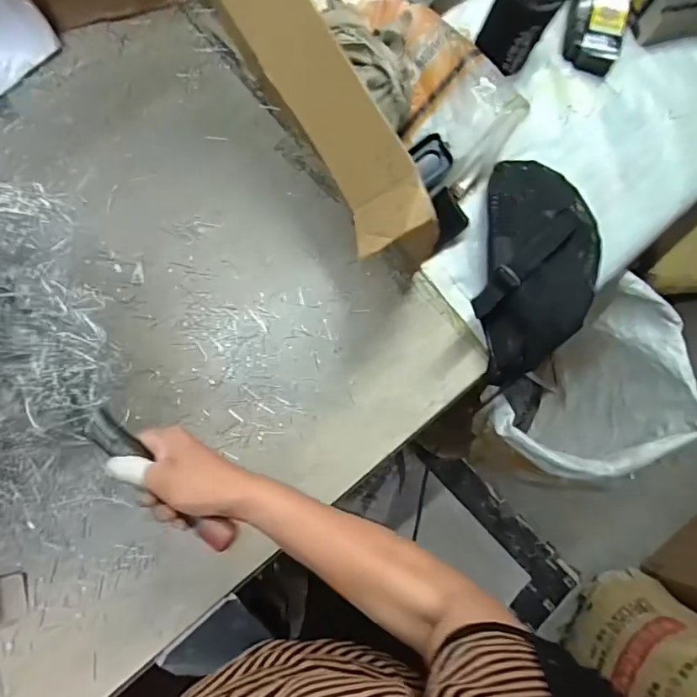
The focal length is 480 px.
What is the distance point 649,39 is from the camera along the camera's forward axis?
727 mm

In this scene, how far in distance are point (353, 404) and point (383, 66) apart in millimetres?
394

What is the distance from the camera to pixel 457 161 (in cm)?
60.2

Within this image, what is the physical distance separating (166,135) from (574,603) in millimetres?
1511

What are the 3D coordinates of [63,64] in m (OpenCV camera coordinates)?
(-0.401, -0.400, 0.669)

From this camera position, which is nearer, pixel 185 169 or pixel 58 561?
pixel 58 561

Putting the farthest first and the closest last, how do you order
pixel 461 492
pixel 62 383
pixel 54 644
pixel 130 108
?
pixel 461 492
pixel 130 108
pixel 54 644
pixel 62 383

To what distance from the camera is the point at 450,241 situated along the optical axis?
651mm

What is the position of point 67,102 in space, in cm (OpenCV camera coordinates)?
(-38.8, -34.0, 65.7)

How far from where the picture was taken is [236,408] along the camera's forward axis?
61.6cm

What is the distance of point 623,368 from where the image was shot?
0.894 meters

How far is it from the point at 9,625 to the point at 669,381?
997 millimetres

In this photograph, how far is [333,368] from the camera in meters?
0.627

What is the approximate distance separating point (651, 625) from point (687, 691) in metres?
0.170

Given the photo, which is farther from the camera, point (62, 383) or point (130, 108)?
point (130, 108)

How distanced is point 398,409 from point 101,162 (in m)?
0.517

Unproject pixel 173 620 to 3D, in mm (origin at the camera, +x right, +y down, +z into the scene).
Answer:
(-214, 334, 582)

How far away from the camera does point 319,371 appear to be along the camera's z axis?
62.4 centimetres

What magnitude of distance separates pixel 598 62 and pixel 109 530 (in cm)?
93.5

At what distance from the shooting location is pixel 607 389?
965mm

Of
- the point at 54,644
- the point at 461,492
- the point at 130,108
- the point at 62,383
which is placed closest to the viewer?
the point at 62,383

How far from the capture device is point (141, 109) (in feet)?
2.171

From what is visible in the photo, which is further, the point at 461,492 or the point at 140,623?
the point at 461,492
